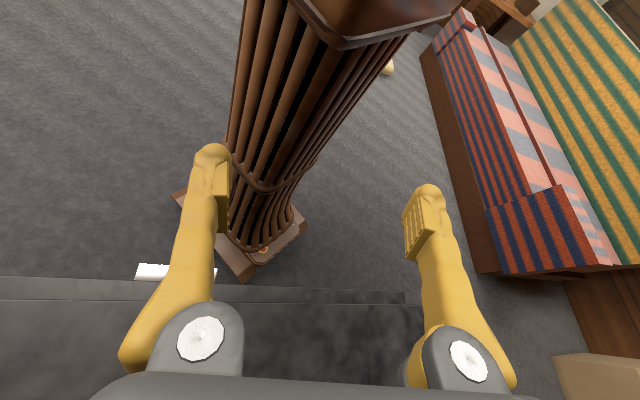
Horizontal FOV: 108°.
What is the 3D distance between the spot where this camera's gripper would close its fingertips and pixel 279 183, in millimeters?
556

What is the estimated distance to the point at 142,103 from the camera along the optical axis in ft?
4.408

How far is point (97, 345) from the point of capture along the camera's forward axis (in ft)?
0.846

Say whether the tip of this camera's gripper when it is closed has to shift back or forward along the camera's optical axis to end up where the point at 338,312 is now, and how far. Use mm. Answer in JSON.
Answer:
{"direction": "forward", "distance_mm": 243}

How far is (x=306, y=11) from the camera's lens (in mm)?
244

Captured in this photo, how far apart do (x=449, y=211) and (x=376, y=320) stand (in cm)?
198.2

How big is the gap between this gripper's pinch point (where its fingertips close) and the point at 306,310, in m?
0.288

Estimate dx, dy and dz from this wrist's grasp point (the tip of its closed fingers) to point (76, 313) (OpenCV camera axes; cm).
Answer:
(-27.3, 13.5, 12.5)

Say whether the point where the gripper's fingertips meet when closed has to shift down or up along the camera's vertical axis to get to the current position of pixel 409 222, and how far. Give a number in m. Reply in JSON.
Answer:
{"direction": "down", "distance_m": 0.021}

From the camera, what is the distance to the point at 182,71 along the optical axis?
60.31 inches

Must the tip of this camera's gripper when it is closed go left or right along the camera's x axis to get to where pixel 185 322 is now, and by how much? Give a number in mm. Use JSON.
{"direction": "left", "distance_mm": 32}

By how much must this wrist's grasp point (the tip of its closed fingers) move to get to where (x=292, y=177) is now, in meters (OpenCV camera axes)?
(-0.086, -0.060, 0.578)

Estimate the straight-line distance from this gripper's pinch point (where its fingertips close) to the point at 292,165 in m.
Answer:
0.504

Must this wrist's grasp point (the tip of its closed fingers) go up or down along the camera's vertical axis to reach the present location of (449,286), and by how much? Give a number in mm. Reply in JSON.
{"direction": "down", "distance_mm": 38}

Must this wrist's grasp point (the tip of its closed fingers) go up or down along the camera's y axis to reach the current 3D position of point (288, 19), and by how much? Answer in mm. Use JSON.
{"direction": "up", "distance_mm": 229}

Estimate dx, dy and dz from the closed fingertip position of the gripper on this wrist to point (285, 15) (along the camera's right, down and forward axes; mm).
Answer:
(-48, -234, 173)

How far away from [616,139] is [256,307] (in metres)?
3.060

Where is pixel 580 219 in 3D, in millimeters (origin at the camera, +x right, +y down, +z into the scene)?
(1560, 117, 1404)

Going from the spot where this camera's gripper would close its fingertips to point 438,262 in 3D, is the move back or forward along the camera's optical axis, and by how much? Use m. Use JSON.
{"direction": "back", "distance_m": 0.042}

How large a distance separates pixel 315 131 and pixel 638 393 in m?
2.641
